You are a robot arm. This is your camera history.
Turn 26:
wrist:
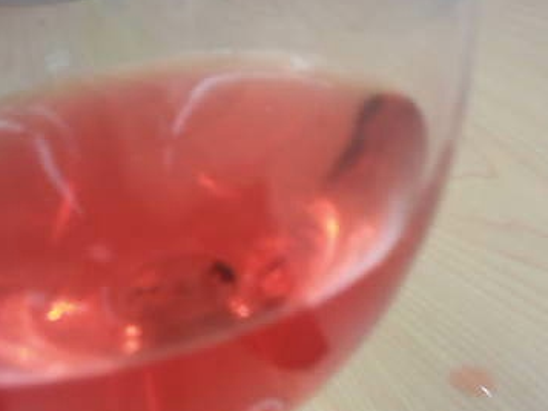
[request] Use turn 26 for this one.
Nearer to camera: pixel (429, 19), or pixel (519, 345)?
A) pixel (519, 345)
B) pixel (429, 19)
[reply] A
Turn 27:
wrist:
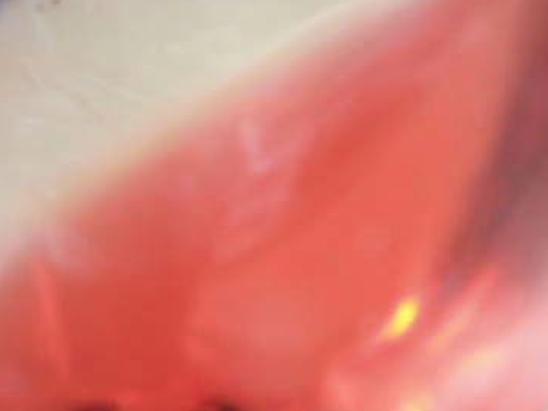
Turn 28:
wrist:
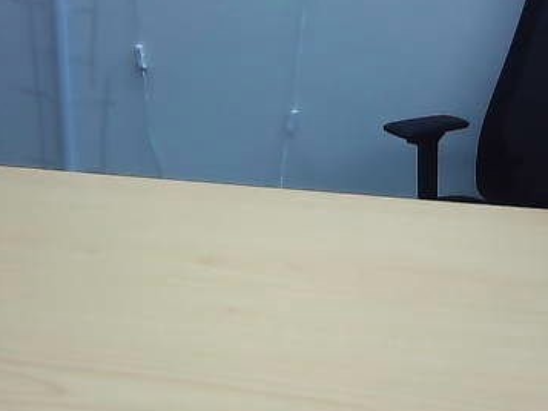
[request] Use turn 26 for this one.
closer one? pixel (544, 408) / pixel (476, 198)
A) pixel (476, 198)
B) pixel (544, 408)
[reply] B
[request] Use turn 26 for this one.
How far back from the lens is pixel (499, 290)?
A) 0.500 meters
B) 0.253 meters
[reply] B
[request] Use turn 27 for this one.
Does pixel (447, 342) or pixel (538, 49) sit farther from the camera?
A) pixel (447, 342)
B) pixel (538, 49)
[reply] B
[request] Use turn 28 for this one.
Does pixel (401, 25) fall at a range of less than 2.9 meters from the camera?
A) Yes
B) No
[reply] A
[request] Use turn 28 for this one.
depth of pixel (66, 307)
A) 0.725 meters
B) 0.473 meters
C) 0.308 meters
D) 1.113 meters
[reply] B
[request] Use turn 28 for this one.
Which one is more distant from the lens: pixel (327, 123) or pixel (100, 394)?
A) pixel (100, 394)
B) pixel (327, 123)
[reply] B
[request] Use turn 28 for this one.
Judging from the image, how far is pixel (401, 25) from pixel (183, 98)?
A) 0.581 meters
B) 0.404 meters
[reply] A
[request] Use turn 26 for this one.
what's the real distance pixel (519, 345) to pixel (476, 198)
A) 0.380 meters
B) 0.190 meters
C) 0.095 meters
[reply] C
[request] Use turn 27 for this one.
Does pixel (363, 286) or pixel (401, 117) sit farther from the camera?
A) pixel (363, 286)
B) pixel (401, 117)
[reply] B
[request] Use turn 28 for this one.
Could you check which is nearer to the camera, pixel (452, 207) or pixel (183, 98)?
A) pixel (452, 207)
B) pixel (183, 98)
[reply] A
